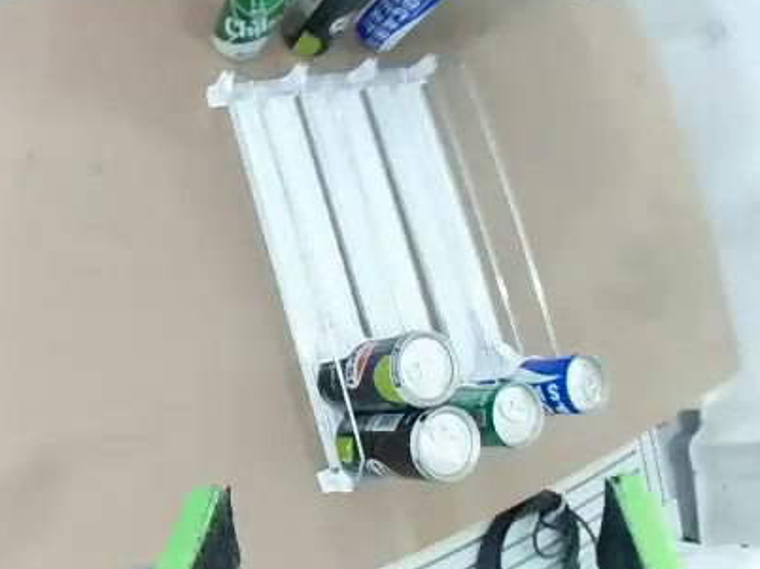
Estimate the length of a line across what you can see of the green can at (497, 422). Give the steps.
Actual size ≈ 4.6 cm
Endpoints: (497, 384), (497, 445)
Size in the image = 445 - 384 = 61 px
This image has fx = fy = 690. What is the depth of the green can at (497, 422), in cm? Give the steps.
Depth = focal length × actual size / size in the image = 690 × 4.6 / 61 = 52.0 cm
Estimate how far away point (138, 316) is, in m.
0.548
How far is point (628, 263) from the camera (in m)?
0.795
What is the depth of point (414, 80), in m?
0.696
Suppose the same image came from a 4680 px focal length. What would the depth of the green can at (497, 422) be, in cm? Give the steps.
Depth = focal length × actual size / size in the image = 4680 × 4.6 / 61 = 352.9 cm
